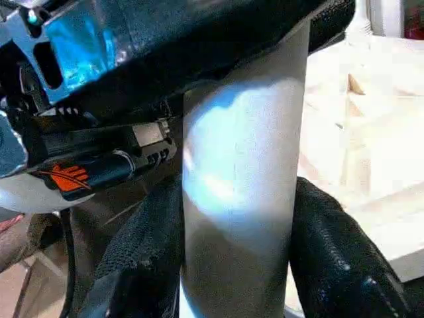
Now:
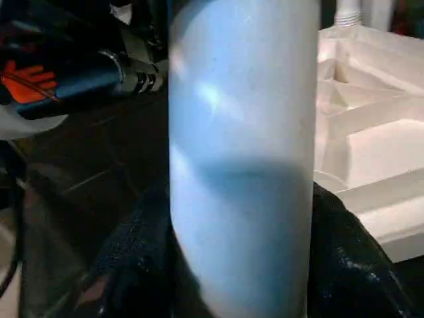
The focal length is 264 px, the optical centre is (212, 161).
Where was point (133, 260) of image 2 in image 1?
on the gripper
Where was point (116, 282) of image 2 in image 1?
on the gripper
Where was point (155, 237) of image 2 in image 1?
on the gripper
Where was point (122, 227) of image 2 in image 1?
on the gripper
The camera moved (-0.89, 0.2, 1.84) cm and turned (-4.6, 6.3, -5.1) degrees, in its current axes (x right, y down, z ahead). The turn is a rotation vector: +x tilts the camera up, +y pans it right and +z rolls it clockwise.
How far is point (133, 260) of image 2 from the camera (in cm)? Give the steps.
In image 1: it moves with the camera, so can't triangulate
Depth ≈ 6.1 cm
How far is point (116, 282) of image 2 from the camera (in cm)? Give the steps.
In image 1: it moves with the camera, so can't triangulate
Depth ≈ 5.7 cm
